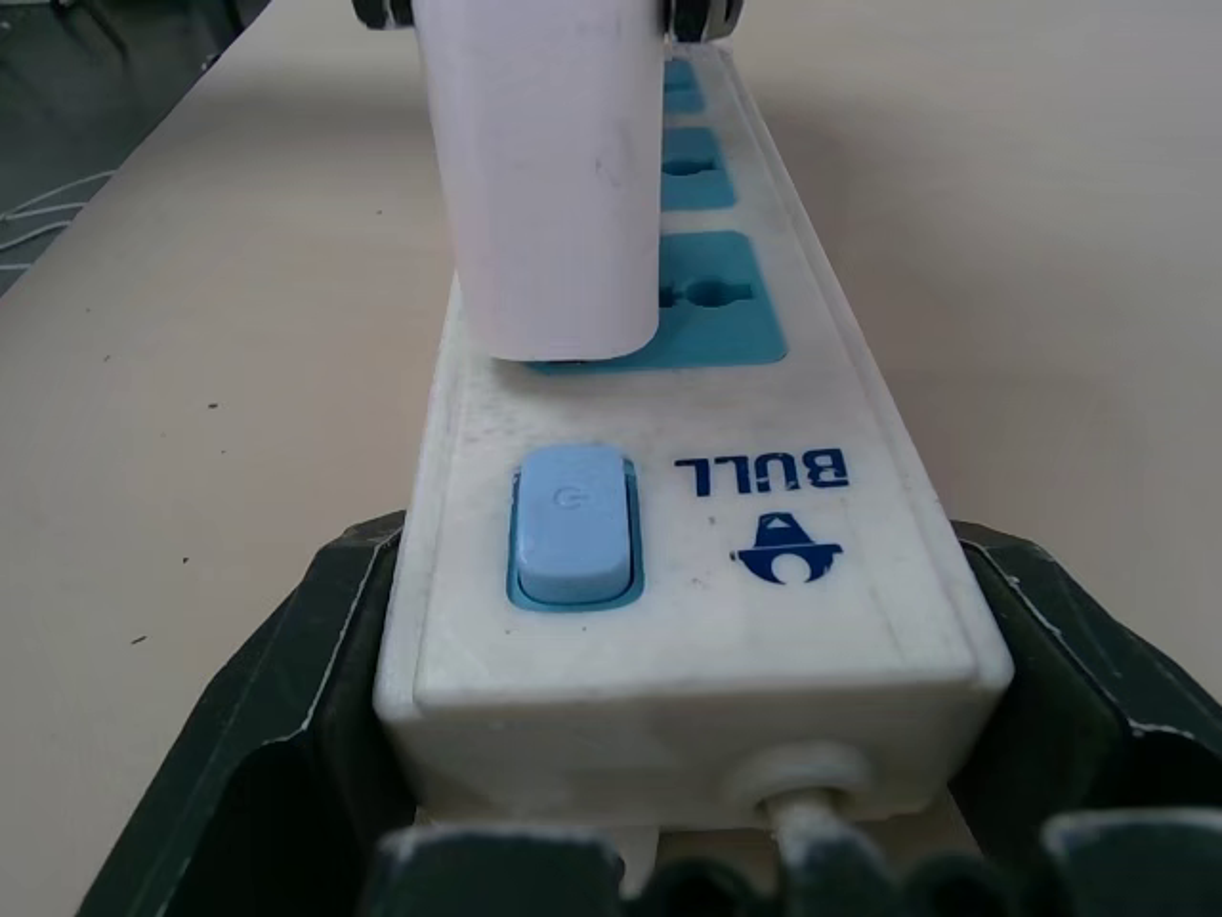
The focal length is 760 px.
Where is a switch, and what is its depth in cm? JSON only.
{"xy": [568, 524], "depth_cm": 7.1}
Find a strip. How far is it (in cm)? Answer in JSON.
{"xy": [762, 556], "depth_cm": 7.1}
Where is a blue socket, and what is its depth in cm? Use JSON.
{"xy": [716, 306], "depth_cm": 10.6}
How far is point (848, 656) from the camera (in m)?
0.064
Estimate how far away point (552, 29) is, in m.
0.066
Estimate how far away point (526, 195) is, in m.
0.074
